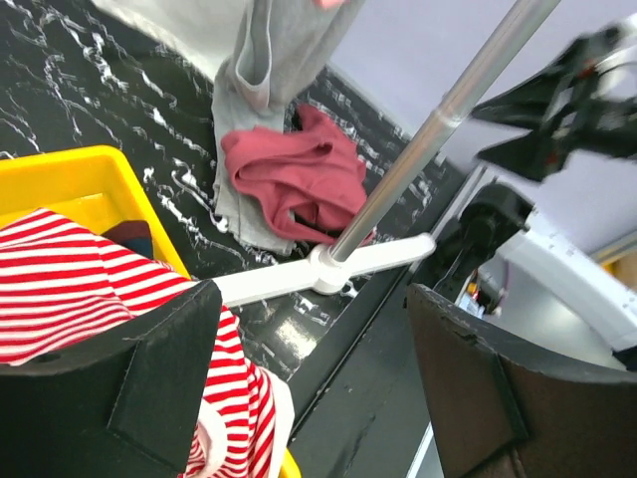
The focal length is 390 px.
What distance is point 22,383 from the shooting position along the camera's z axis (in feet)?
0.161

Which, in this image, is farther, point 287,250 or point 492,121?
point 287,250

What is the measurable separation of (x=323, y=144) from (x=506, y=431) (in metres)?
0.485

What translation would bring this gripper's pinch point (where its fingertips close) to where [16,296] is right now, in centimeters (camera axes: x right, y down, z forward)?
(-14.9, 0.7, 4.2)

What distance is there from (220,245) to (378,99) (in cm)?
56.8

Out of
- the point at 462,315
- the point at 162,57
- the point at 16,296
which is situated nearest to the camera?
the point at 462,315

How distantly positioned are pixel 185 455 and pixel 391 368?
0.381 meters

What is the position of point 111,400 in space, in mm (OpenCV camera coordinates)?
(-38, 29, 71)

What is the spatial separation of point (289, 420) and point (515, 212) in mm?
372

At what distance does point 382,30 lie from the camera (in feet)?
2.543

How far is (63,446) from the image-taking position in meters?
0.060

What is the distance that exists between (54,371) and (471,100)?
0.297 metres

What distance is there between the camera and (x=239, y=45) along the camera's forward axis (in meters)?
0.417

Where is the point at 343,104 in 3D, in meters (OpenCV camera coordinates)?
(0.045, -0.258, 0.721)

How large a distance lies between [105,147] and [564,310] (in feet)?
2.388

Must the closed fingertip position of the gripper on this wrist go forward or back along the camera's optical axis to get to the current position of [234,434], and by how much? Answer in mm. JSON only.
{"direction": "forward", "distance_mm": 90}

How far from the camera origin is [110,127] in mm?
482

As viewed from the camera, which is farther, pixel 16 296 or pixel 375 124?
pixel 375 124

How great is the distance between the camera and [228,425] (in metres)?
0.235

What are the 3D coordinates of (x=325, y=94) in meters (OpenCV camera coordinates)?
(0.011, -0.275, 0.715)

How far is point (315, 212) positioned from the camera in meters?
0.495

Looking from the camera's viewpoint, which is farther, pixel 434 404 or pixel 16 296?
pixel 16 296

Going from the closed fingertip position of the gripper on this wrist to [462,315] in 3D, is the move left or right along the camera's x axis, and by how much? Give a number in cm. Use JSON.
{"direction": "right", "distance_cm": 4.3}

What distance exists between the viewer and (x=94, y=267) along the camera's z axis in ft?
0.744

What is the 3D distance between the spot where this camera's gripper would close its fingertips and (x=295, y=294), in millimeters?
319

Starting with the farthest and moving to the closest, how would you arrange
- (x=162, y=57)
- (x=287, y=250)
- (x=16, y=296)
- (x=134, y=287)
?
1. (x=162, y=57)
2. (x=287, y=250)
3. (x=134, y=287)
4. (x=16, y=296)

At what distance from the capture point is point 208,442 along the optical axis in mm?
221
